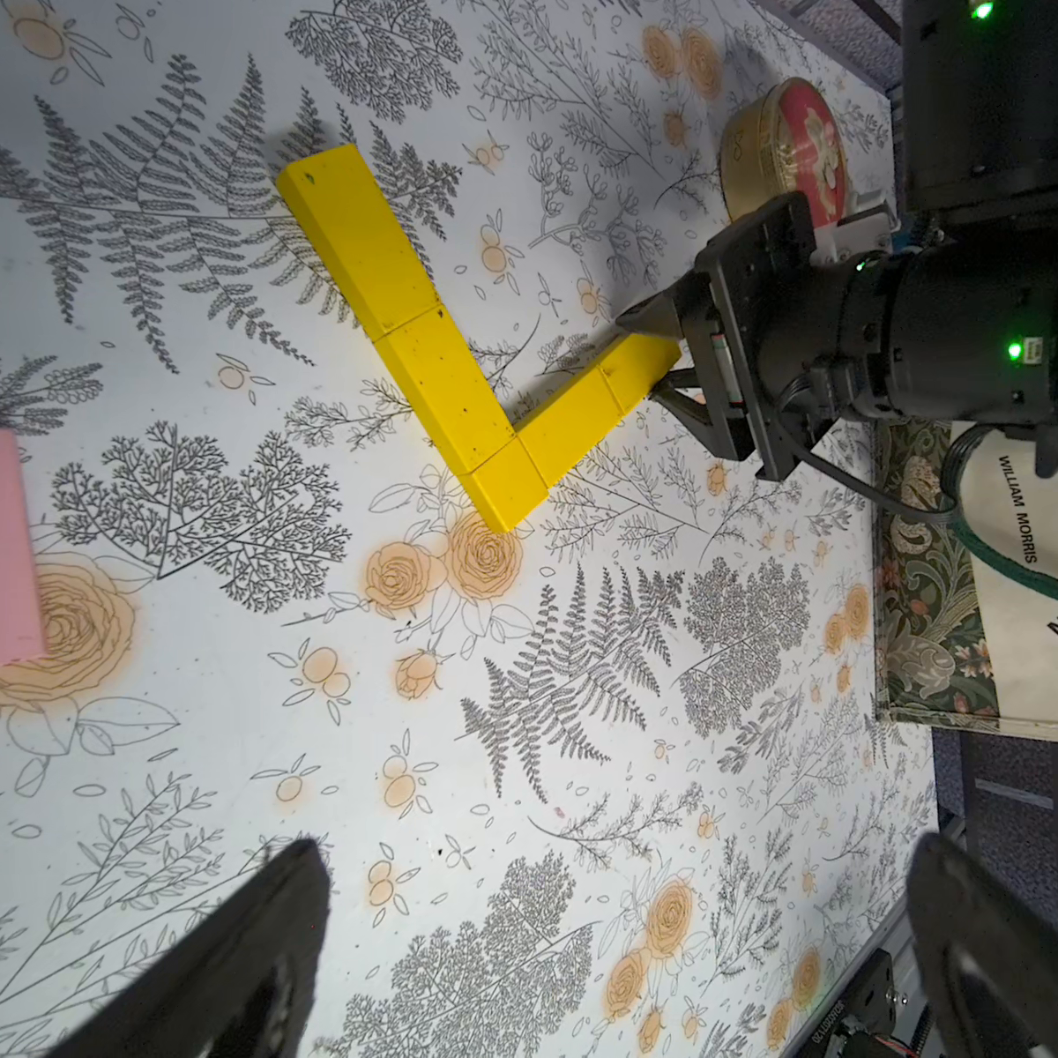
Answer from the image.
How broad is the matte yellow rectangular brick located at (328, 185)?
3.1 centimetres

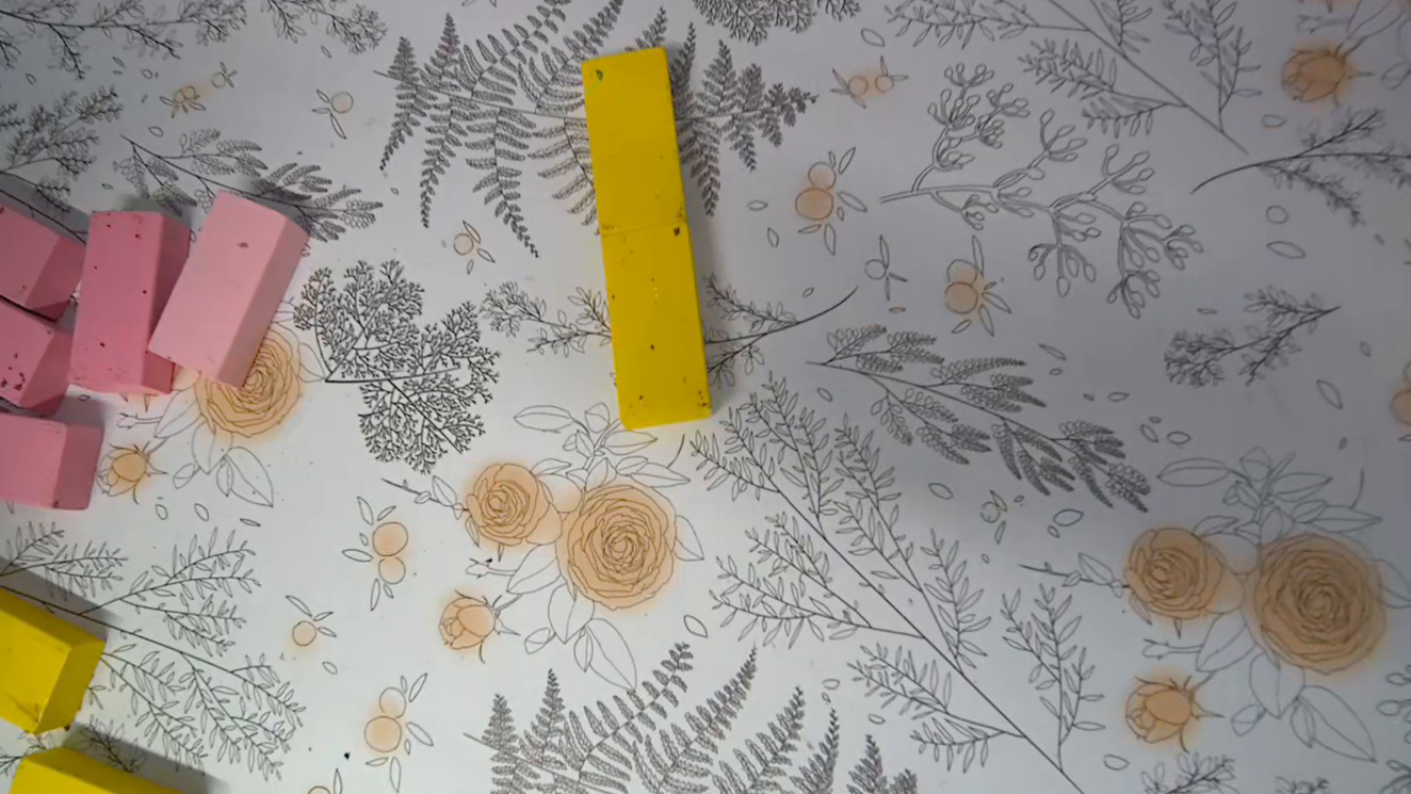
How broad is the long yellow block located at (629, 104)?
2.9 centimetres

